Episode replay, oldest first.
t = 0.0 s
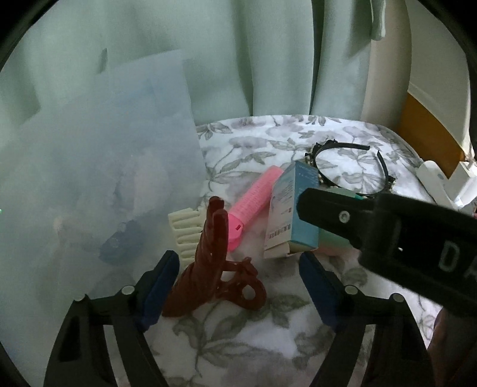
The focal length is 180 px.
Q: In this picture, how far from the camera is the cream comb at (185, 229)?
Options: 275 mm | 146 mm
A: 146 mm
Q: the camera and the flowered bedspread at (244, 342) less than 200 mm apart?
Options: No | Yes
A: Yes
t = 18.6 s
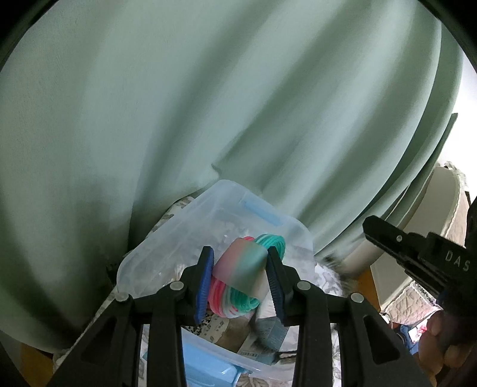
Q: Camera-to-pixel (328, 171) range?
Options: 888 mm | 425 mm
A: 425 mm
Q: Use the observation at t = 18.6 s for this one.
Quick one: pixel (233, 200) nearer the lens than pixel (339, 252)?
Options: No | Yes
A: Yes
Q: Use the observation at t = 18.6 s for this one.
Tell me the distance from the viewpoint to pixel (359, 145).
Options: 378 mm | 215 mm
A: 378 mm
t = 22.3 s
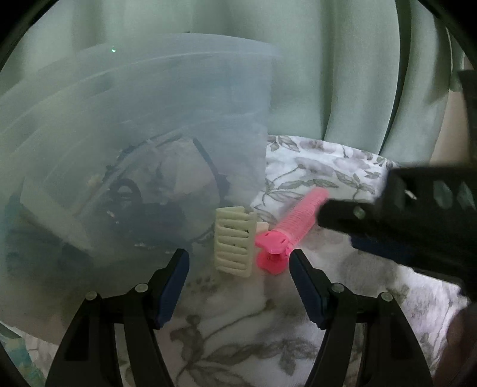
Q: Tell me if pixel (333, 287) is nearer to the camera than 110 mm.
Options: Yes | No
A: Yes
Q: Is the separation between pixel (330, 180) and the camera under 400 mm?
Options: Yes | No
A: Yes
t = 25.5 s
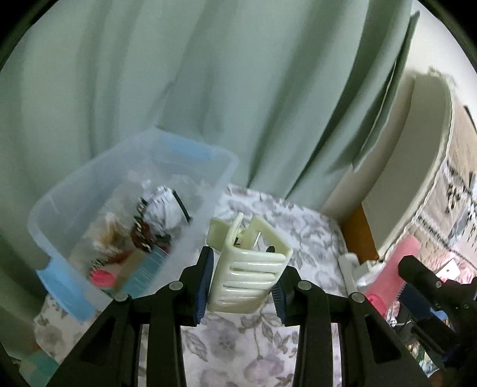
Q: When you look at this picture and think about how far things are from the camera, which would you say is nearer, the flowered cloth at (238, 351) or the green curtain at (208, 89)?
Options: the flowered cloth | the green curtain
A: the flowered cloth
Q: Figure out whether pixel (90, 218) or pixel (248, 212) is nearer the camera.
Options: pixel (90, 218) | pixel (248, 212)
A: pixel (90, 218)
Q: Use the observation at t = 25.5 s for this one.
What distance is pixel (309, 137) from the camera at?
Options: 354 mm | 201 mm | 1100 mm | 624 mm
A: 354 mm
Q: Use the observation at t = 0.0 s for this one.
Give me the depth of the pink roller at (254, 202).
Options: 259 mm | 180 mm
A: 180 mm
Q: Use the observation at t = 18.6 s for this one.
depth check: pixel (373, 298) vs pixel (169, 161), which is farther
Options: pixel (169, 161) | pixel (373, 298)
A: pixel (373, 298)
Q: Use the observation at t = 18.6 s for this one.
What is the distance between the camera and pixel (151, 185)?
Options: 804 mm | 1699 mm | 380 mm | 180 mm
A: 380 mm
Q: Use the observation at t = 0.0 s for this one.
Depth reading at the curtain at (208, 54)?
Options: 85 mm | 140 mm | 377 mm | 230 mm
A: 230 mm
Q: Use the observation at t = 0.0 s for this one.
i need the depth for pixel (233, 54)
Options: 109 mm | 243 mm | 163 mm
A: 243 mm
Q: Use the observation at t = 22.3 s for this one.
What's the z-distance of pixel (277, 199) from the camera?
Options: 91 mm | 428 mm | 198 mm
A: 198 mm
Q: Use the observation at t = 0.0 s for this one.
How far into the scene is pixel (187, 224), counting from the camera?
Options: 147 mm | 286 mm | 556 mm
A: 147 mm
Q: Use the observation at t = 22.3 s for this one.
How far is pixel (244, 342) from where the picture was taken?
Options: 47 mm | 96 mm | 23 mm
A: 96 mm
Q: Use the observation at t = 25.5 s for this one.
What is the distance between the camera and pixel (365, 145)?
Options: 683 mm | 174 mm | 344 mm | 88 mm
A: 344 mm
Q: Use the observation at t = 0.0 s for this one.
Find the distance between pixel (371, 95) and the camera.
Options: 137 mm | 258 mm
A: 258 mm
